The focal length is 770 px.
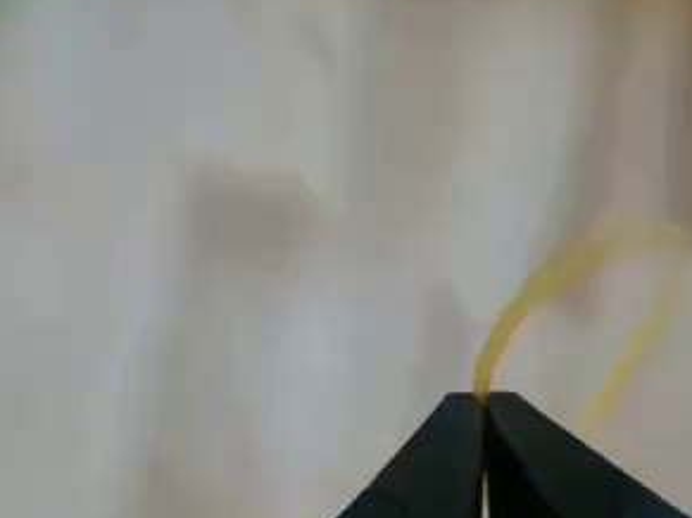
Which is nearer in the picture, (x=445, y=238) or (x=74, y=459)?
(x=445, y=238)

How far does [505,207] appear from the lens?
0.763 feet

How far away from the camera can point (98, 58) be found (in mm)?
271

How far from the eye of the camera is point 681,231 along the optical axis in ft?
0.720

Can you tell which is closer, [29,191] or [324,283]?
[324,283]

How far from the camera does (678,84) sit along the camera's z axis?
0.736ft

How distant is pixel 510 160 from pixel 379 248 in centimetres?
4.8

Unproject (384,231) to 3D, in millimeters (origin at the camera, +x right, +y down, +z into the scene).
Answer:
(12, -8, 241)

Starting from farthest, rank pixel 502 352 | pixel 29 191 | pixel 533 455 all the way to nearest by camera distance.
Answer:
pixel 29 191, pixel 502 352, pixel 533 455

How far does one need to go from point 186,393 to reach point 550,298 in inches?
4.66

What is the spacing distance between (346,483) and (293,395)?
32 millimetres

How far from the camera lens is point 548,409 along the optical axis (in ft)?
0.731

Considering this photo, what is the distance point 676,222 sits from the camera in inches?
8.66

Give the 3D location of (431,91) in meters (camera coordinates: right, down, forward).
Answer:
(0.027, -0.052, 0.242)

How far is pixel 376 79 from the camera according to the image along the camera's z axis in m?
0.247

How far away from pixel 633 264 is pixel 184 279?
141 mm

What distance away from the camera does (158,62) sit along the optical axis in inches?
10.45
